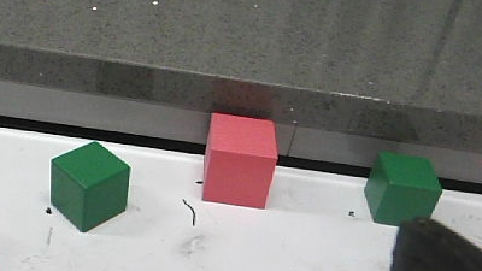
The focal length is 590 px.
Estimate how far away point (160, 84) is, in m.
0.561
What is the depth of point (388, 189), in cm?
52.8
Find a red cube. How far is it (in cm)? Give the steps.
Location: (241, 148)
Edge pixels: (234, 204), (246, 117)
Apparent span = sqrt((246 - 234)^2 + (204 - 117)^2) = 88 px
True span ≈ 8.1 cm
Depth = focal length * true span / apparent span = 590 * 8.1 / 88 = 54.3 cm
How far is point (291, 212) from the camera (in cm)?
54.5
